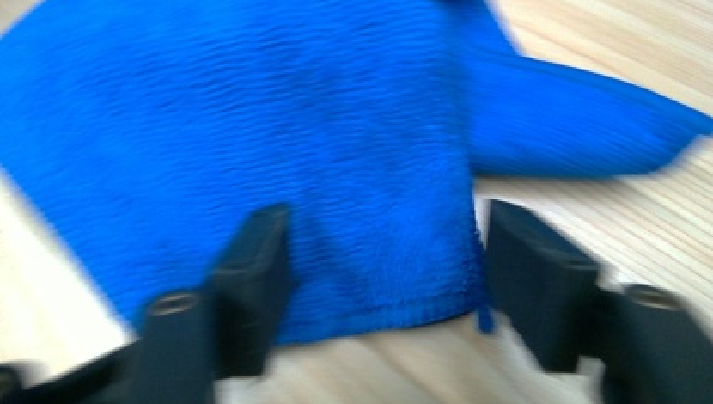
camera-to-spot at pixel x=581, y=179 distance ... 12 centimeters.
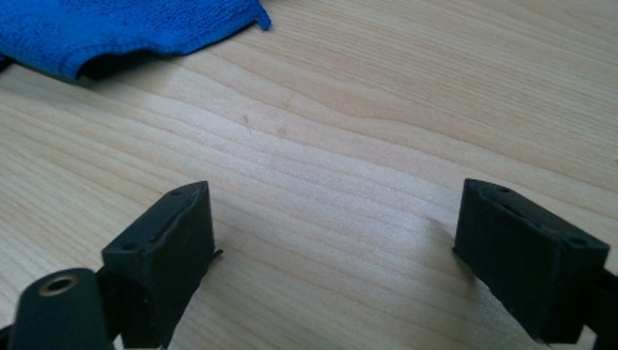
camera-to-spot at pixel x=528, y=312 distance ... 7 centimeters.
